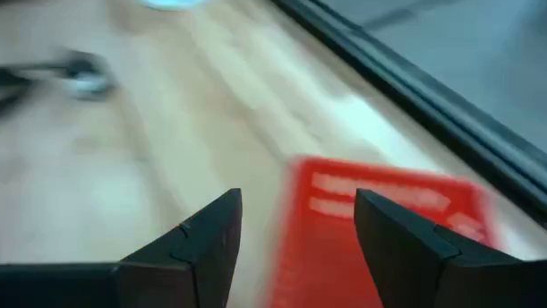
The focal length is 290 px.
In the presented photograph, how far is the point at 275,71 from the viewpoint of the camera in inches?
12.82

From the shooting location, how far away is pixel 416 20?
188.0 centimetres

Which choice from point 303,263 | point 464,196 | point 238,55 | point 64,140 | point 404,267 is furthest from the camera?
point 238,55

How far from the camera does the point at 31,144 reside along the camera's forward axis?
27.3cm

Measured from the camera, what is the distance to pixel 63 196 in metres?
0.238

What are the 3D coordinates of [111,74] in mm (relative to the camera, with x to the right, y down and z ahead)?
(-185, -90, 332)

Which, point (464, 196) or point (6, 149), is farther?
point (6, 149)

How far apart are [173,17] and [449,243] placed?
43.7 centimetres

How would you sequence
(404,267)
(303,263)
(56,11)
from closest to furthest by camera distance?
(404,267) → (303,263) → (56,11)

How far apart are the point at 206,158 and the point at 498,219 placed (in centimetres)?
23.5

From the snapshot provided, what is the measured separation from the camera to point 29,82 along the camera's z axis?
0.323 meters

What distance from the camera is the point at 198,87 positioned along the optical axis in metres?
0.314

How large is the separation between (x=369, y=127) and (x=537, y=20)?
240.6 cm

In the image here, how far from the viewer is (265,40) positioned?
0.363 meters

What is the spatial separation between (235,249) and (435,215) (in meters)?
0.145

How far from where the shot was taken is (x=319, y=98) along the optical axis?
297 mm

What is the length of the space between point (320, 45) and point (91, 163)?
0.902ft

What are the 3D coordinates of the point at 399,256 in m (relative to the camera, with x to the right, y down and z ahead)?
(0.033, 0.027, 0.076)

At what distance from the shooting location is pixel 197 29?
15.04 inches

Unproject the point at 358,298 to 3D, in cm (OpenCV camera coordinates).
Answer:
(5.4, 9.3, 18.5)

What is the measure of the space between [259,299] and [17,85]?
34.0 cm

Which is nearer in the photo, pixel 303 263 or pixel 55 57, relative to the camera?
pixel 303 263

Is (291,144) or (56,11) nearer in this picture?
(291,144)
